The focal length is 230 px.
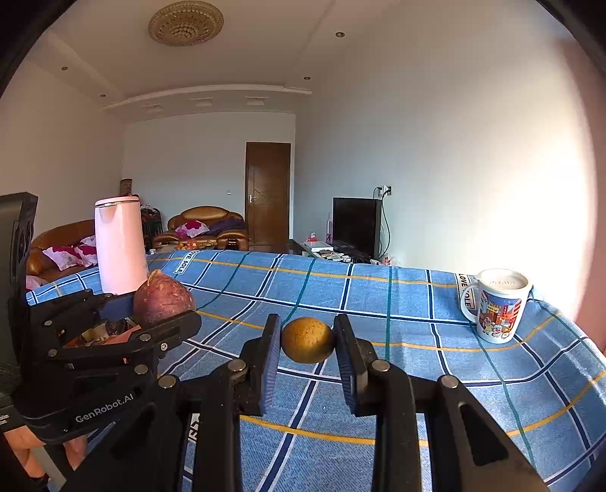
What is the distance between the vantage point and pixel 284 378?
0.749 ft

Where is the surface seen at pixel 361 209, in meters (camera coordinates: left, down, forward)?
(-0.431, -0.395, 1.729)

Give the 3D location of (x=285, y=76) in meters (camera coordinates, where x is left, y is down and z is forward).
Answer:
(0.295, -2.713, 2.616)

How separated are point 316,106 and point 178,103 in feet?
7.966

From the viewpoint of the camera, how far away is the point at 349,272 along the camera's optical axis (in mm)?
434

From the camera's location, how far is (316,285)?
0.425 meters

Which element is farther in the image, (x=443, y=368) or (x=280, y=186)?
(x=280, y=186)

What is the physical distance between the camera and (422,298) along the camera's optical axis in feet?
1.209

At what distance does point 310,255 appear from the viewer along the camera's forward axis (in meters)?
2.281

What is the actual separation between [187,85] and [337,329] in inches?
162.35

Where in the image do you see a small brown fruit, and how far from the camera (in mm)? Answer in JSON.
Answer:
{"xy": [308, 340], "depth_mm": 105}

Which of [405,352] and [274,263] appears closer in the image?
[405,352]

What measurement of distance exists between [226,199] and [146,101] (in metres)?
2.498

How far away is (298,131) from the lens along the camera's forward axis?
12.814 ft

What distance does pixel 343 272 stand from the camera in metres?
0.437

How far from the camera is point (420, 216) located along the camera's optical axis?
1.360 meters

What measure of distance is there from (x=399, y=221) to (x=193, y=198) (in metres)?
3.695

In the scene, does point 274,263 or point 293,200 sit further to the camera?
point 293,200
